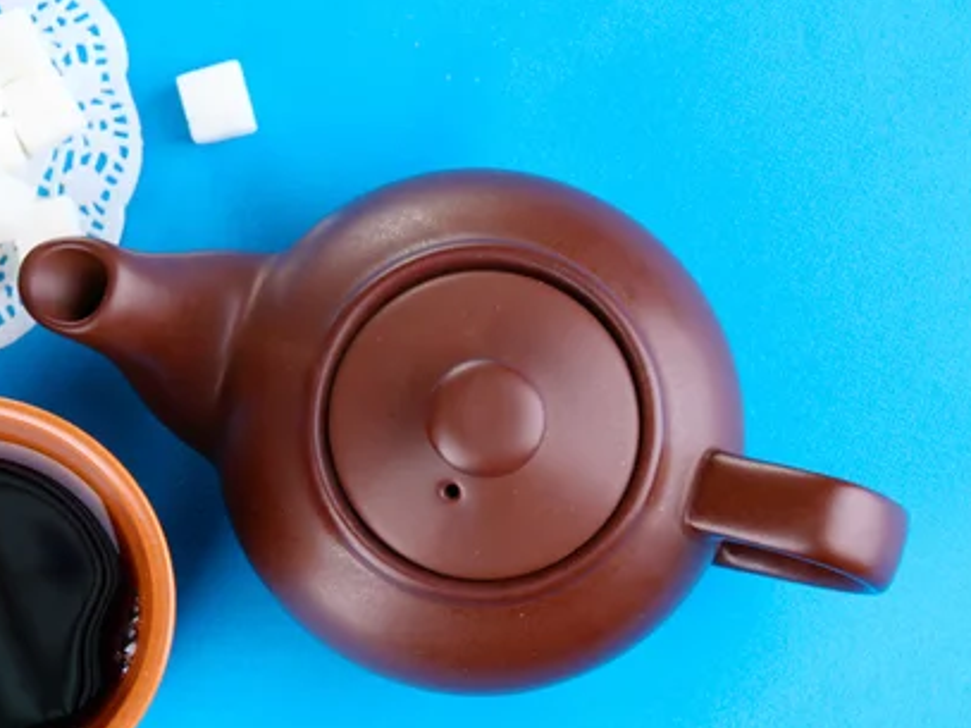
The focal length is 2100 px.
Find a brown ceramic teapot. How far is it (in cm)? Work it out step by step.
Pixel: (464, 423)
Edges: (27, 287), (893, 566)
Size in pixels = √((893 − 27)² + (566 − 287)²) = 910 px
Real size ≈ 17.7 cm
Depth = focal length × real size / size in pixels = 2100 × 17.7 / 910 = 40.8 cm
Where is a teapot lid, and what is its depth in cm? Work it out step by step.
Pixel: (483, 426)
Edges: (330, 406), (638, 442)
Size in pixels = √((638 − 330)² + (442 − 406)²) = 310 px
Real size ≈ 5.9 cm
Depth = focal length × real size / size in pixels = 2100 × 5.9 / 310 = 40.0 cm
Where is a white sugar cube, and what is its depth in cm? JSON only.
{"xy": [8, 46], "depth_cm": 48.1}
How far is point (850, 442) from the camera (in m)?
0.507
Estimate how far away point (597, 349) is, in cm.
40.5
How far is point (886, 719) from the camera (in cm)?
50.7
